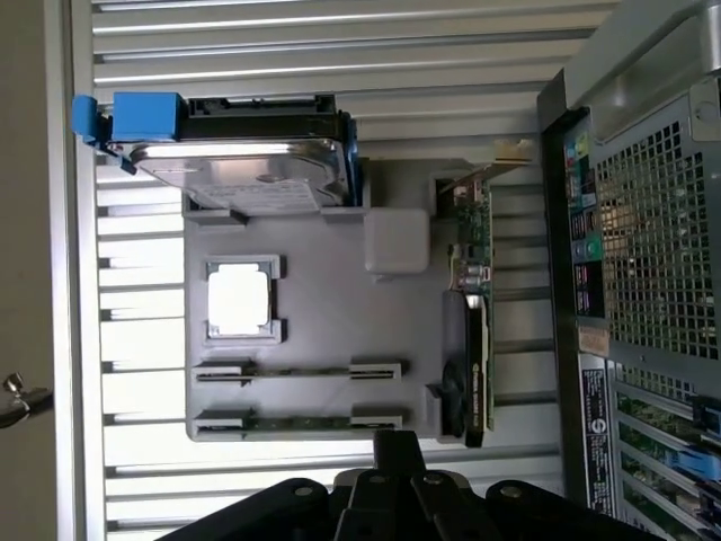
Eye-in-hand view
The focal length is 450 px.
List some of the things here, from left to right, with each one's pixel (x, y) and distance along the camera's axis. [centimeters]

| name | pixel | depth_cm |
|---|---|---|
| silver hard drive | [249, 178] | 22.1 |
| gray plastic tray | [331, 312] | 32.6 |

